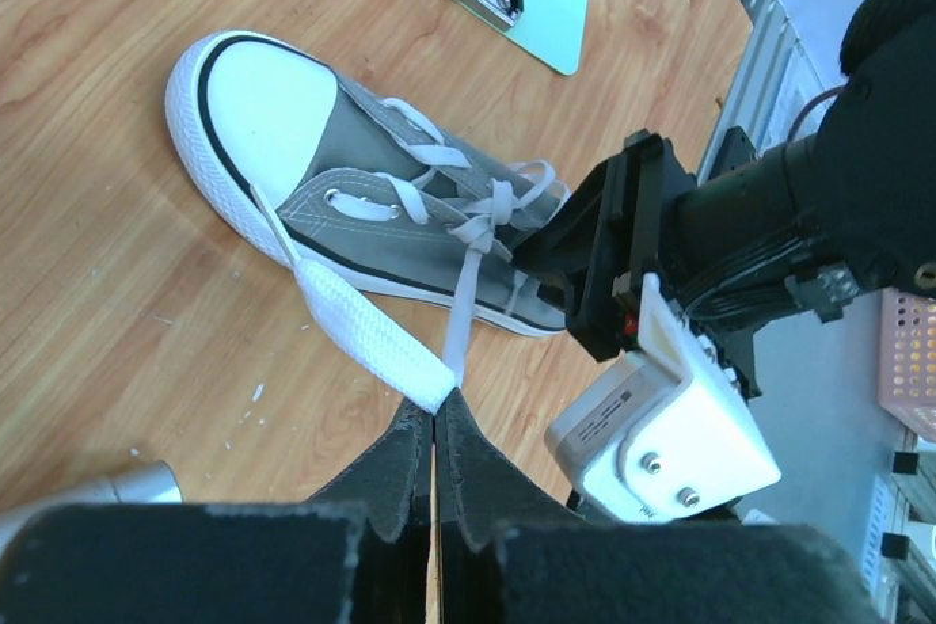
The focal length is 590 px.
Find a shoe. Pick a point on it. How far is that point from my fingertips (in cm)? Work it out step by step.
Where the fingertips would meet: at (434, 394), depth ≈ 14.9 cm
Shoe: at (395, 205), depth ≈ 26.9 cm
Forward = object depth - fingertip depth = 26.9 - 14.9 = 12.0 cm
Right of the fingertips ≈ -1.9 cm
Down from the fingertips ≈ -7.3 cm
Straight-line distance = √(forward² + right² + down²) = √(12.0² + (-1.9)² + (-7.3)²) = 14.2 cm
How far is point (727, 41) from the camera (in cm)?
56.2
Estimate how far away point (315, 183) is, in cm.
25.5
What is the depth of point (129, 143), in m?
0.24
